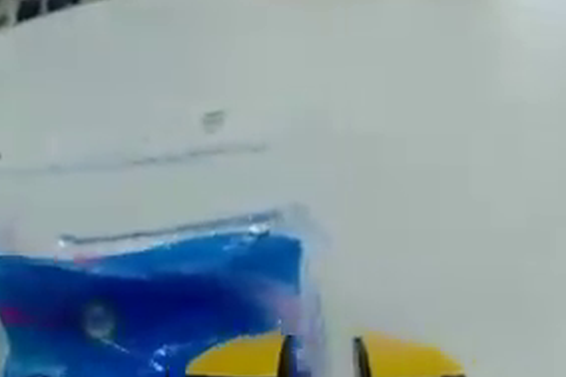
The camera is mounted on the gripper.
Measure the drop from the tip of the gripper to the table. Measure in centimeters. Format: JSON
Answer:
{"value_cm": 1.9}
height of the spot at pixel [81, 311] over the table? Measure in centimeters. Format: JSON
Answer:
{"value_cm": 2.5}
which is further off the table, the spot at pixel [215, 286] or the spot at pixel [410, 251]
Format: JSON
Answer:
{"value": "spot at pixel [215, 286]"}
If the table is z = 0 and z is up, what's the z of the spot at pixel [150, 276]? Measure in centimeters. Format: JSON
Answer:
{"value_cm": 3.3}
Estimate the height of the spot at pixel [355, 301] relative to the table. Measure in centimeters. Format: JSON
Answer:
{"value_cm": 0.0}
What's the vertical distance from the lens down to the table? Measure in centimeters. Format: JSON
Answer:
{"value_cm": 13.9}
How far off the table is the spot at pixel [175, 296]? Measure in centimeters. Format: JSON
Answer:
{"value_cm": 2.6}
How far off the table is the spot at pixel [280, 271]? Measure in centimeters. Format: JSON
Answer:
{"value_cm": 3.1}
